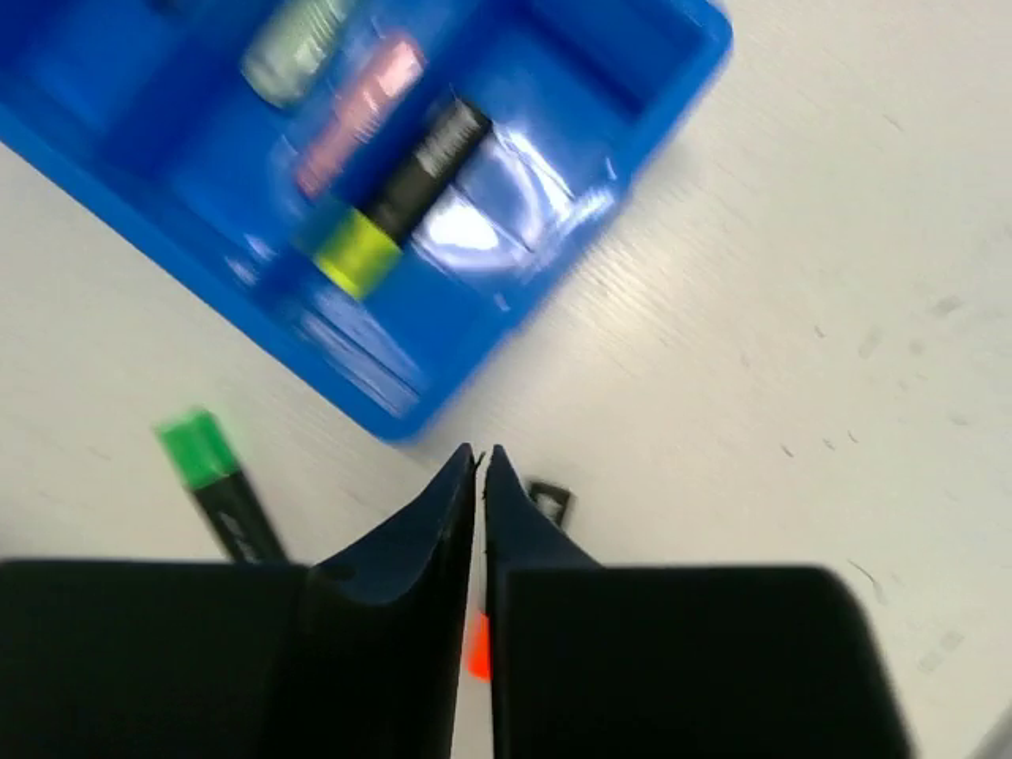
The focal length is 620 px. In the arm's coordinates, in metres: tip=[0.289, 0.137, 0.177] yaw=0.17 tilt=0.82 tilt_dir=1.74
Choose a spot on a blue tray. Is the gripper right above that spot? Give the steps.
Blue tray: pixel (128, 103)
Where the gripper would land: (491, 399)
Gap right in the picture: about -0.144 m
Gap up in the picture: about 0.121 m
Picture right, in the arm's axes = (cos(yaw), sin(yaw)) = (cos(0.17), sin(0.17)) = (0.986, 0.169)
Picture up, in the arm's axes = (-sin(yaw), cos(yaw)) = (-0.169, 0.986)
Move = gap right * picture right + gap up * picture up = -0.144 * (0.986, 0.169) + 0.121 * (-0.169, 0.986) = (-0.162, 0.095) m
New position = tip + move = (0.289, 0.137) + (-0.162, 0.095) = (0.127, 0.232) m
Length of the move = sqrt((-0.162)^2 + 0.095^2) = 0.188 m
Lined up (within 0.02 m)? 0.188 >= 0.02, so no
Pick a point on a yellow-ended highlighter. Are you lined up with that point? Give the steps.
Yellow-ended highlighter: pixel (359, 253)
Where the gripper would land: (491, 399)
Gap right in the picture: about -0.062 m
Gap up in the picture: about 0.069 m
Picture right, in the arm's axes = (cos(yaw), sin(yaw)) = (cos(0.17), sin(0.17)) = (0.986, 0.169)
Picture up, in the arm's axes = (-sin(yaw), cos(yaw)) = (-0.169, 0.986)
Move = gap right * picture right + gap up * picture up = -0.062 * (0.986, 0.169) + 0.069 * (-0.169, 0.986) = (-0.073, 0.058) m
New position = tip + move = (0.289, 0.137) + (-0.073, 0.058) = (0.216, 0.195) m
Length of the move = sqrt((-0.073)^2 + 0.058^2) = 0.093 m
Lined up (within 0.02 m)? 0.093 >= 0.02, so no
